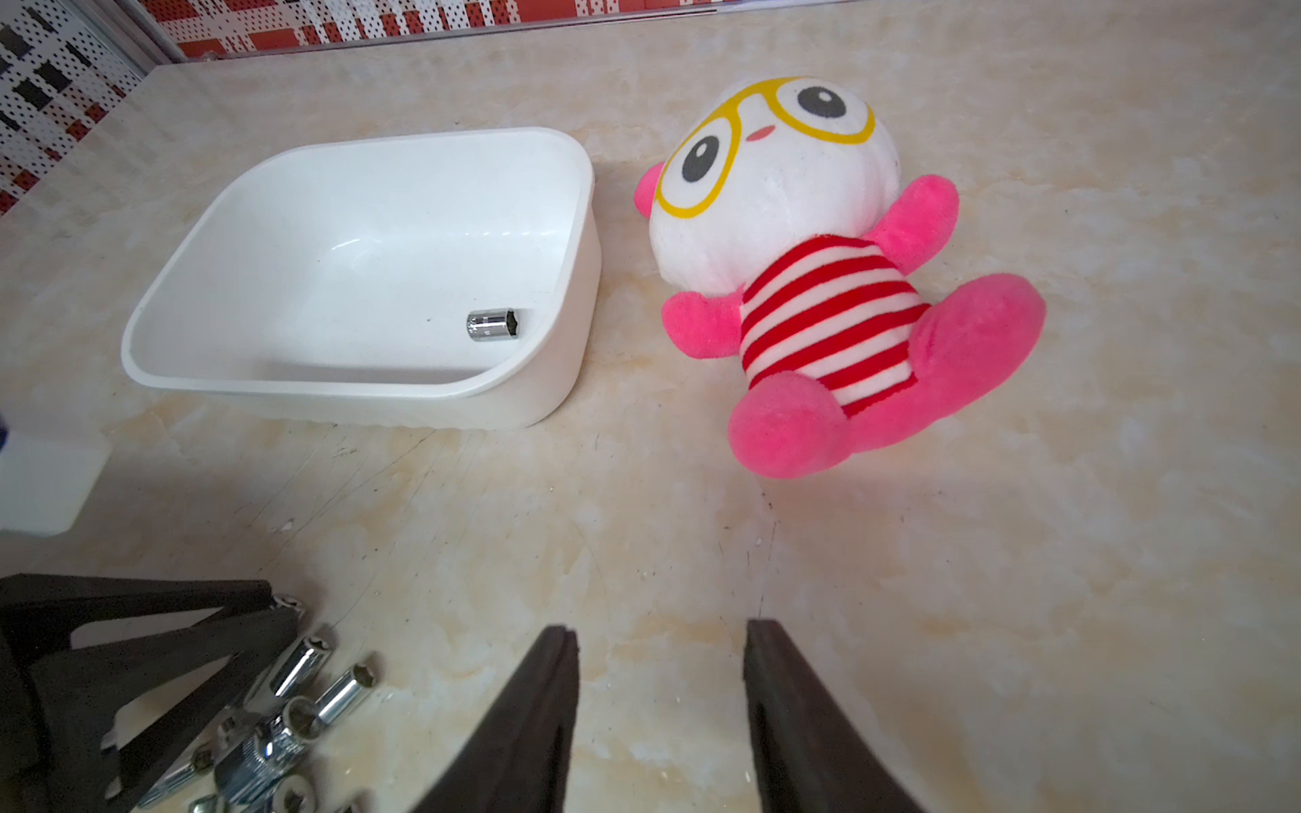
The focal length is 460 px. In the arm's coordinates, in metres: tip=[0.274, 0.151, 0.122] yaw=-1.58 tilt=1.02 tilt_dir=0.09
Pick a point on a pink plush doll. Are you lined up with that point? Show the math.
Pink plush doll: pixel (788, 241)
Where the gripper would land if it went straight down: (697, 679)
Error right in the image ~ 0.051 m
Error up in the image ~ 0.144 m
Image right, in the arm's axes = (cos(yaw), sin(yaw)) = (cos(-1.58), sin(-1.58)) = (-0.009, -1.000)
Image up, in the arm's axes = (-sin(yaw), cos(yaw)) = (1.000, -0.009)
Move = error right * image right + error up * image up = 0.051 * (-0.009, -1.000) + 0.144 * (1.000, -0.009) = (0.144, -0.052) m
Target = tip + move = (0.274, 0.151) + (0.144, -0.052) = (0.418, 0.099) m
Distance to move = sqrt(0.144**2 + (-0.052)**2) = 0.153 m
Lined up (within 0.02 m)? 0.153 >= 0.02, so no
